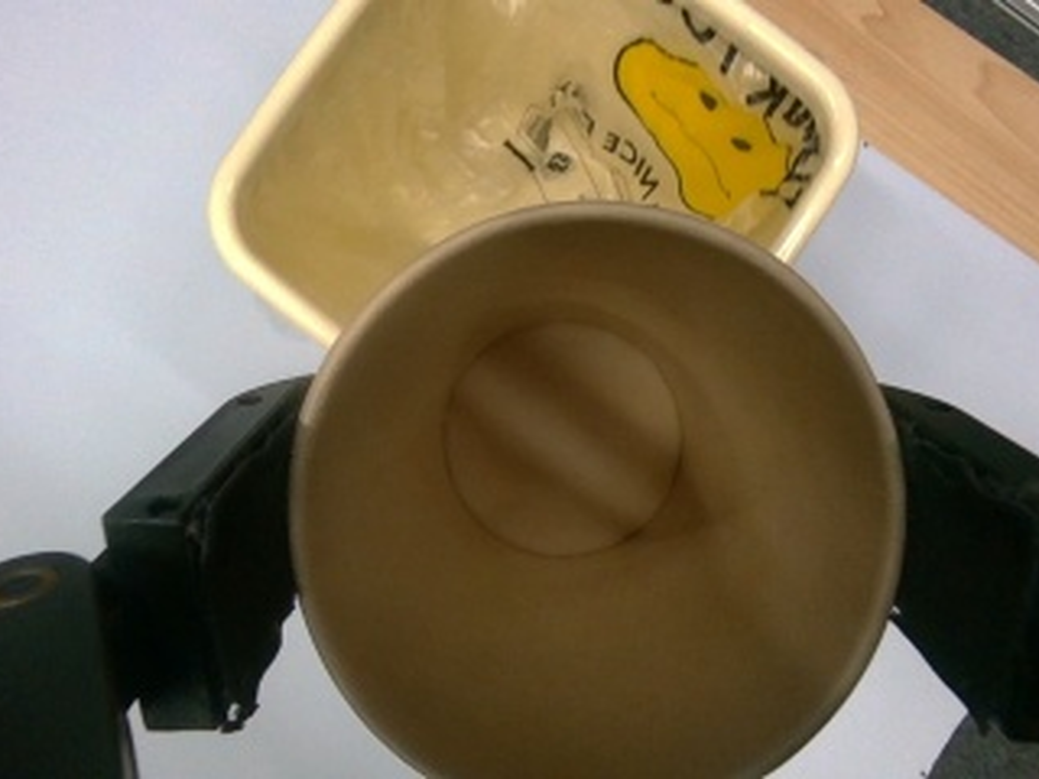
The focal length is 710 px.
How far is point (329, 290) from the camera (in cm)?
25.0
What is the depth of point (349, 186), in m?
0.283
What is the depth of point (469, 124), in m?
0.337
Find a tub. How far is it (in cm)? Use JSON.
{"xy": [391, 147], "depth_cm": 29.5}
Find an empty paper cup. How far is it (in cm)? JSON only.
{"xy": [599, 488], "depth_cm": 15.7}
